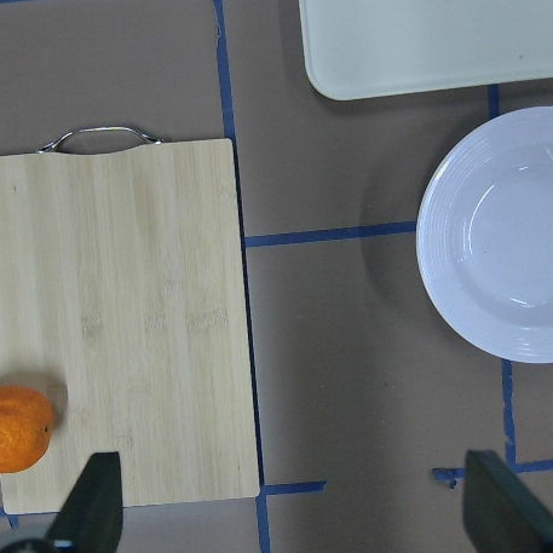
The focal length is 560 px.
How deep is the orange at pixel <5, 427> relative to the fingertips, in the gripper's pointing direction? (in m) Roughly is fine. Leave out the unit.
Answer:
0.28
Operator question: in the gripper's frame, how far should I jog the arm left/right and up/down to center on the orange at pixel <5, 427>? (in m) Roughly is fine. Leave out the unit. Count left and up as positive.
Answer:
(0.21, -0.11)
